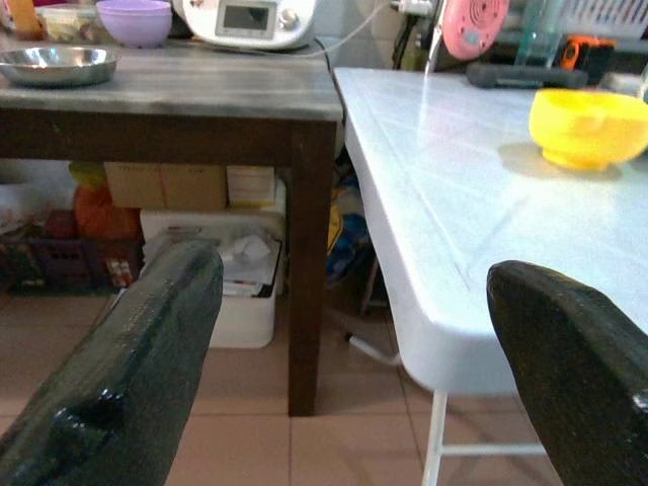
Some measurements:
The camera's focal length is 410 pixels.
Where along the depth axis is point (561, 181), counting from the camera? Answer in cm. Answer in a sentence.
Answer: Point (561, 181) sits about 36.1 centimeters away.
Where along the depth axis is point (256, 281), counting from the camera? Answer in cm. Answer in a sentence.
Answer: Point (256, 281) sits about 96.9 centimeters away.
Where along the depth axis is point (530, 138), counting from the camera? Answer in cm. Answer in a sentence.
Answer: Point (530, 138) sits about 47.2 centimeters away.
Where along the depth axis is point (544, 298), counting from the camera? Answer in cm. Answer in a sentence.
Answer: Point (544, 298) sits about 8.0 centimeters away.
Where along the depth axis is point (326, 81), counting from the camera? Answer in cm. Answer in a sentence.
Answer: Point (326, 81) sits about 67.7 centimeters away.
Where along the depth axis is point (307, 181), counting from the camera? Answer in cm. Answer in a sentence.
Answer: Point (307, 181) sits about 61.3 centimeters away.
Given 4 centimeters, is point (593, 333) nearer the camera than that? Yes or no?
Answer: No.
